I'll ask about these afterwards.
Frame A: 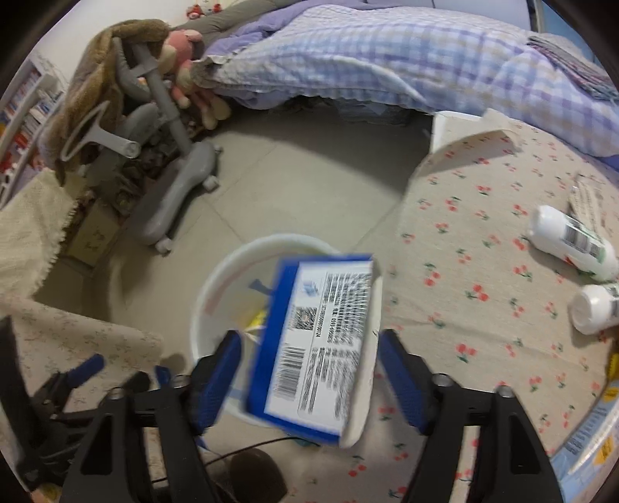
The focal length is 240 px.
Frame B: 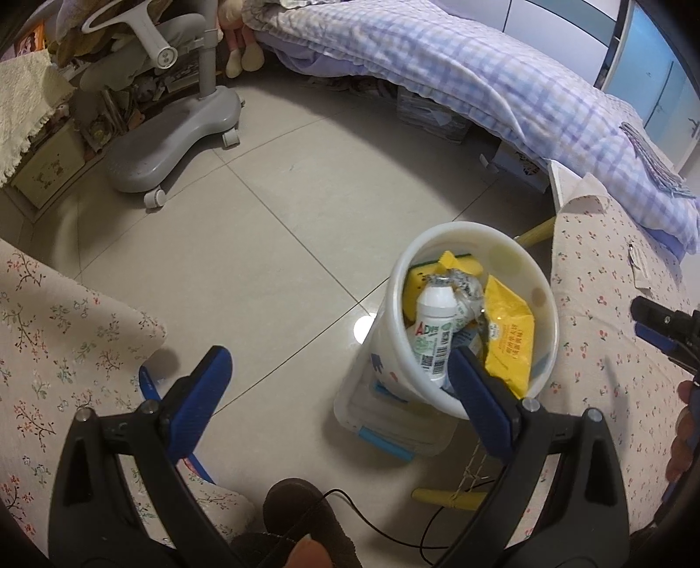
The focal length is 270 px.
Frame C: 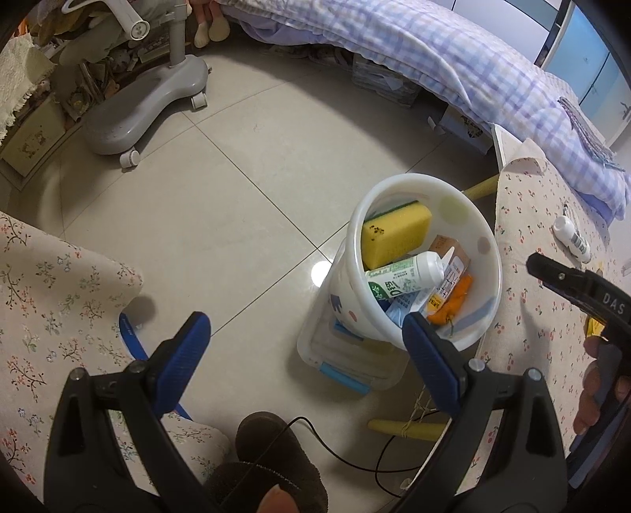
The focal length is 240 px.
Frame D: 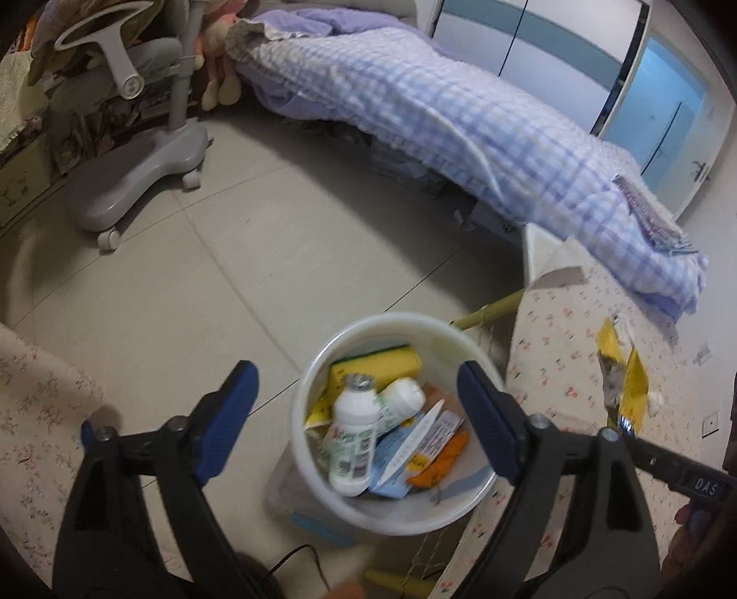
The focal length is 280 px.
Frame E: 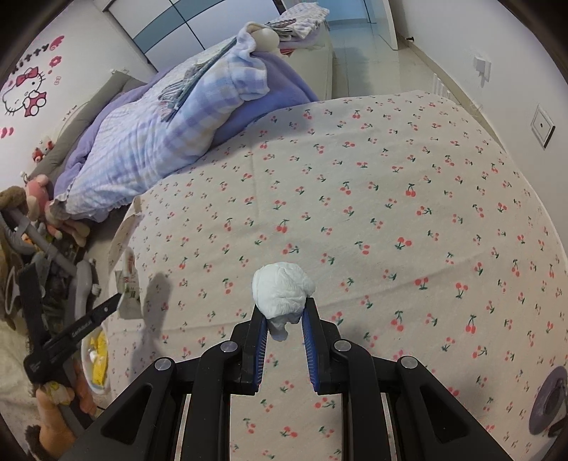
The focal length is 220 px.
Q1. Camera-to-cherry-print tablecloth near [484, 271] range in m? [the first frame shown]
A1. around 0.150m

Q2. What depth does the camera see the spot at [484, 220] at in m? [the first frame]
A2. around 0.166m

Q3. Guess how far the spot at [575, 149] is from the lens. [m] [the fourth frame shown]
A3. around 0.397m

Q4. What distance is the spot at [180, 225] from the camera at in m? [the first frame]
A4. around 0.880m

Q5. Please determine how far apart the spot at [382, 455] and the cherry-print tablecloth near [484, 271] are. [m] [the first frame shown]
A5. around 0.155m

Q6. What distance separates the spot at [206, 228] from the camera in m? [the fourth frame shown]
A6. around 0.656m

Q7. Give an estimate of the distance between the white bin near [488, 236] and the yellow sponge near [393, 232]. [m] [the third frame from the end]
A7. around 0.120m

